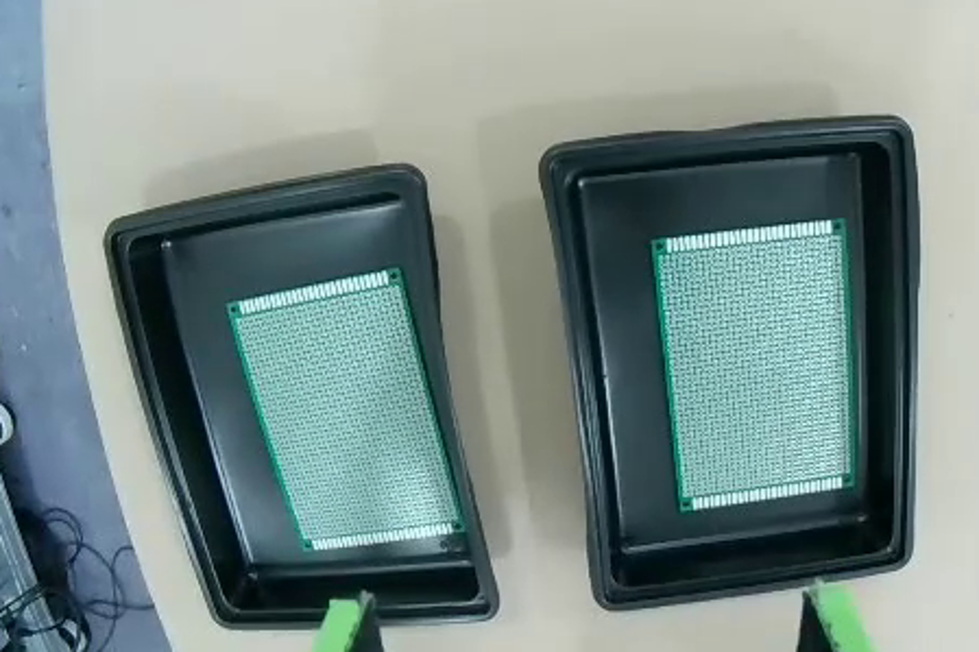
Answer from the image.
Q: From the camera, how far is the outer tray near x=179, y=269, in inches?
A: around 12 inches
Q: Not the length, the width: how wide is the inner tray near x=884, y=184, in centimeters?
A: around 13 centimeters
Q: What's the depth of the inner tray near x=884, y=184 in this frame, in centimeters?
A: around 28 centimeters
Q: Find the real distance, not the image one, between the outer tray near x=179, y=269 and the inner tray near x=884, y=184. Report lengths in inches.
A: around 11 inches
